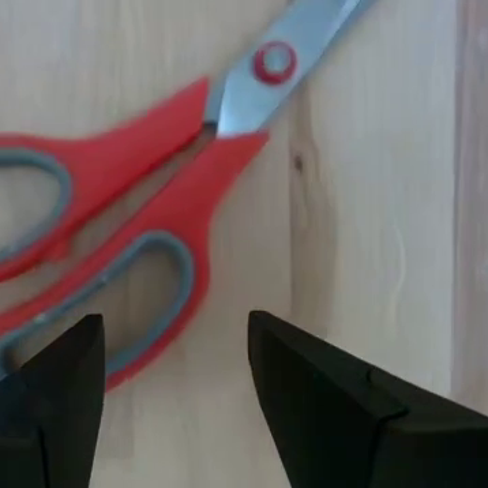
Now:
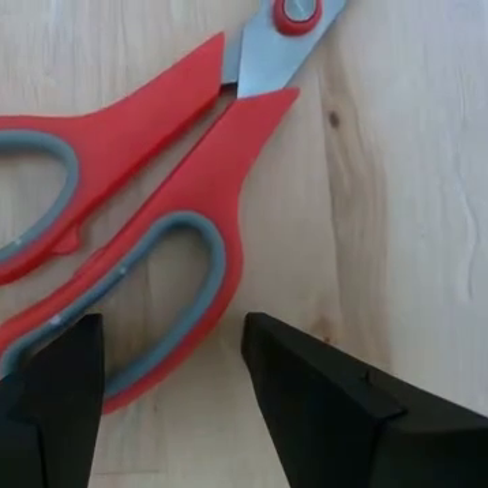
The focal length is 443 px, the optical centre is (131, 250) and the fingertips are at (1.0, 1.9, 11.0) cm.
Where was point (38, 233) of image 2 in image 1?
[32, 241]
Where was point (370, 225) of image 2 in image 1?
[321, 253]
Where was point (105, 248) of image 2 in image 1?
[90, 258]
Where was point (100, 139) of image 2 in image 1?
[92, 162]
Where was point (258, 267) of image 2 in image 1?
[223, 283]
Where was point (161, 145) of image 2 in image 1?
[146, 171]
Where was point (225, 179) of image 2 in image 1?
[198, 207]
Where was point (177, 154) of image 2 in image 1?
[160, 179]
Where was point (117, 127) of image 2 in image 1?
[109, 153]
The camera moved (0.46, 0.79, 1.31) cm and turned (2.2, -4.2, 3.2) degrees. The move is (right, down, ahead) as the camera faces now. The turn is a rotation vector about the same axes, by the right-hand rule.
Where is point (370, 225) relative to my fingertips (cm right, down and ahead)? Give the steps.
Match in image 1: (321, 253)
Lens distortion: small
Without the rotation = (321, 253) rotated by (-2.2, 4.2, -3.2) degrees = (361, 259)
Shift in y = 259 - 225 = 34 px
Pixels from centre = 259 - 250 = 9 px
Depth = (focal length × move down - pixels from centre × move ahead) / shift = (443 × 0.79 - 9 × 1.31) / 34 = (349.97 - 11.79) / 34 = 338.18 / 34 = 9.9 cm
Right of the camera = (x - centre x) × depth / focal length = (370 - 131) × 9.9 / 443 = 5.3 cm
Down from the camera = (y - centre y) × depth / focal length = (225 - 250) × 9.9 / 443 = -0.6 cm
Offset = (right, down, depth) - fingertips = (5.3, -0.6, 9.9) - (1.0, 1.9, 11.0) = (4.3, -2.5, -1.1) cm
Would the fingertips close on that exact spot? no
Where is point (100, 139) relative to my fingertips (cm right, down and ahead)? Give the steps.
Match in image 1: (92, 162)
Lens distortion: small
Without the rotation = (92, 162) rotated by (-2.2, 4.2, -3.2) degrees = (120, 181)
Shift in y = 181 - 139 = 42 px
Pixels from centre = 181 - 250 = -69 px
Depth = (focal length × move down - pixels from centre × move ahead) / shift = (443 × 0.79 - (-69) × 1.31) / 42 = (349.97 - (-90.39)) / 42 = 440.36 / 42 = 10.5 cm
Right of the camera = (x - centre x) × depth / focal length = (100 - 131) × 10.5 / 443 = -0.7 cm
Down from the camera = (y - centre y) × depth / focal length = (139 - 250) × 10.5 / 443 = -2.6 cm
Offset = (right, down, depth) - fingertips = (-0.7, -2.6, 10.5) - (1.0, 1.9, 11.0) = (-1.7, -4.5, -0.5) cm
Would the fingertips close on that exact spot? no
